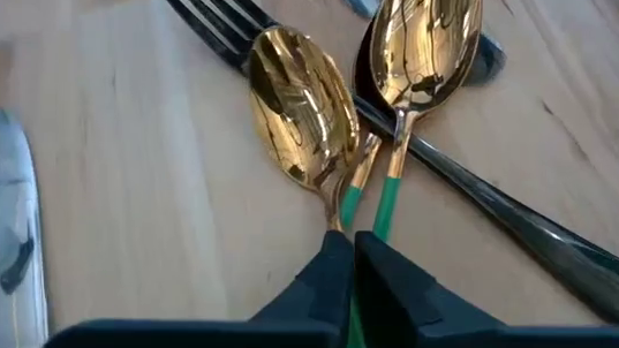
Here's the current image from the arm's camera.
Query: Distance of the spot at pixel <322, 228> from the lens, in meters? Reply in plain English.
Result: In this image, the depth of the spot at pixel <322, 228> is roughly 0.113 m.
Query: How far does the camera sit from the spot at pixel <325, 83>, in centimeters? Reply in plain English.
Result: The spot at pixel <325, 83> sits 11.9 cm from the camera.
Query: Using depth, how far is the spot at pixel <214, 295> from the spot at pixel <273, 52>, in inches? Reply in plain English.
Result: The spot at pixel <273, 52> lies at a distance from the spot at pixel <214, 295> of about 3.1 in.
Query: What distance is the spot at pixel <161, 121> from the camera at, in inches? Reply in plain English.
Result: Measured from the camera, the spot at pixel <161, 121> is 5.2 in away.
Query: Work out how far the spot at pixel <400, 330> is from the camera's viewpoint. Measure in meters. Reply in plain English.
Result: From where the picture was taken, the spot at pixel <400, 330> is about 0.063 m away.
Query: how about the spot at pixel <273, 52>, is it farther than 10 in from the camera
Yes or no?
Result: No.
